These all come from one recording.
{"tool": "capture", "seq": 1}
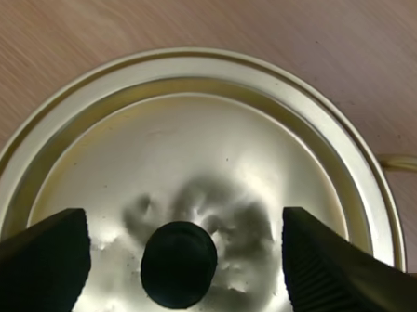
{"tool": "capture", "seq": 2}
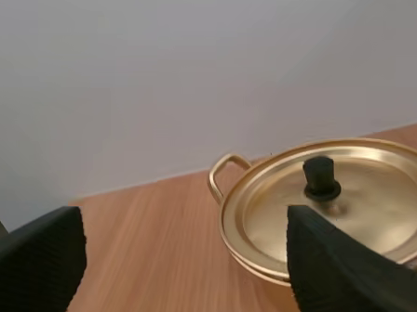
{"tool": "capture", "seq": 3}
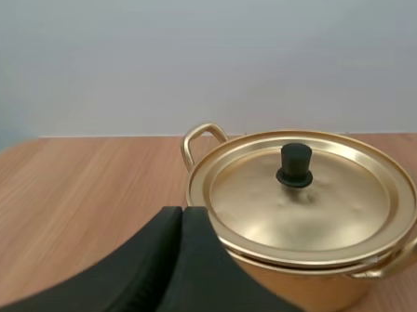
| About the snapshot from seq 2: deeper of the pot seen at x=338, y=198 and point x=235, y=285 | point x=235, y=285 |
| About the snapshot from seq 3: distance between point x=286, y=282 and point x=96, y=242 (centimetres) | 19.3 |
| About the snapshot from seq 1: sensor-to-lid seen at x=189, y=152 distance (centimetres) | 15.2 |
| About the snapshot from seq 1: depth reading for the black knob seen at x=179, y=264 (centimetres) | 12.4 |
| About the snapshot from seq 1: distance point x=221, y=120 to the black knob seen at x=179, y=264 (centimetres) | 6.2 |
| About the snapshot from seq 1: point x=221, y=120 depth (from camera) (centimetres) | 15.4 |
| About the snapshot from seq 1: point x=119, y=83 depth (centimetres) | 15.2 |
